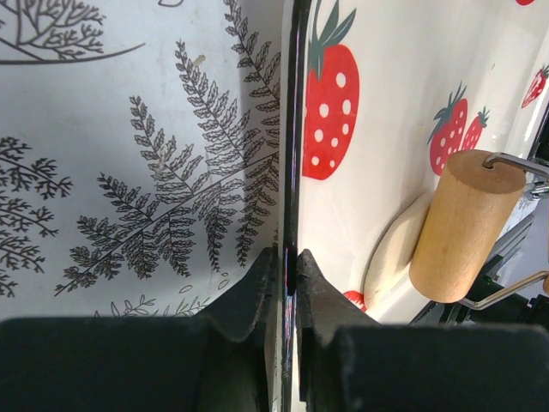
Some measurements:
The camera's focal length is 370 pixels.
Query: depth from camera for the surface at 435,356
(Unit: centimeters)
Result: 3.1 cm
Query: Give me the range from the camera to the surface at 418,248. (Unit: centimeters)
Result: 23.8 cm
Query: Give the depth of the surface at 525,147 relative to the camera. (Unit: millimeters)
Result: 356 mm
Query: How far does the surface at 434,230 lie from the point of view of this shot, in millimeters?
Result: 215 mm
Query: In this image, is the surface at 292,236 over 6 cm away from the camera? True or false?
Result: True
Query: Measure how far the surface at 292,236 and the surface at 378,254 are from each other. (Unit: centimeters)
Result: 9.8 cm
